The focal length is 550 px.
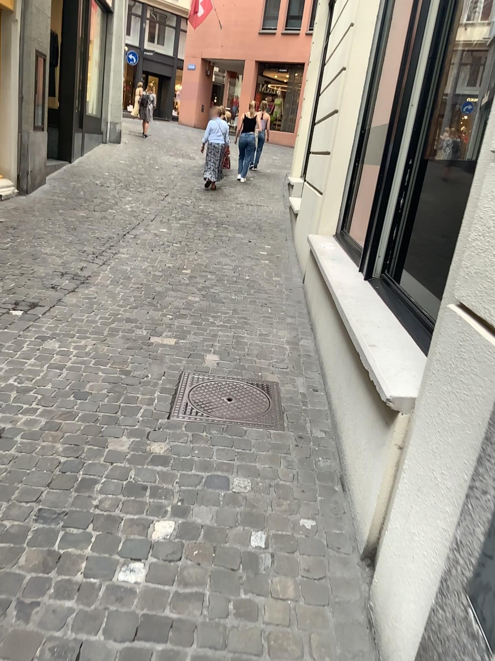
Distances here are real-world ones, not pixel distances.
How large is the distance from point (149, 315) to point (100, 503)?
2.22 metres

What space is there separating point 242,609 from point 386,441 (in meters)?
0.76

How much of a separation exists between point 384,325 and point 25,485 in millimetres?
1629

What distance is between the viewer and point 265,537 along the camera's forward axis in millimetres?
2023

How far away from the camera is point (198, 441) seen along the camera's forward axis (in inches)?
102

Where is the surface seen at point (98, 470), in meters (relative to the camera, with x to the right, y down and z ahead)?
(-0.62, 0.61, 2.28)

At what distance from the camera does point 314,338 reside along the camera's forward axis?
3.95 m

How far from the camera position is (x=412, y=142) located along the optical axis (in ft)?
10.5

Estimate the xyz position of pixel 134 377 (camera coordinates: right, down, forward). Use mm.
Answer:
(-648, 309, 3156)

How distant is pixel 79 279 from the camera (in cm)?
475

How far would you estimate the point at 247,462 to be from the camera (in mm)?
2484

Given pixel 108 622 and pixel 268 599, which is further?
pixel 268 599

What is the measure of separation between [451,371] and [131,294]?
11.5ft

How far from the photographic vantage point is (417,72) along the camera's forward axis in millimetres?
3135

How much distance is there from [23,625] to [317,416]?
1774 millimetres

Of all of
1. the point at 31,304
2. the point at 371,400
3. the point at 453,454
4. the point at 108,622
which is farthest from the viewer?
the point at 31,304

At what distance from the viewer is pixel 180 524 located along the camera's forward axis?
2029 millimetres

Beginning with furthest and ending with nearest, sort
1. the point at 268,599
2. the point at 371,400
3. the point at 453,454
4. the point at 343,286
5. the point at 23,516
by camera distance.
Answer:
the point at 343,286 → the point at 371,400 → the point at 23,516 → the point at 268,599 → the point at 453,454

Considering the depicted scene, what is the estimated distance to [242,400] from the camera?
3061 mm

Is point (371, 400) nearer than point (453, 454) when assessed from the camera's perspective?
No

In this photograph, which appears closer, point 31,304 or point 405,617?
point 405,617

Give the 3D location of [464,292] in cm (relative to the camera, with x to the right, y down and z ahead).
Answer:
(59, -9, 150)

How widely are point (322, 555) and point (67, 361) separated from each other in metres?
1.95
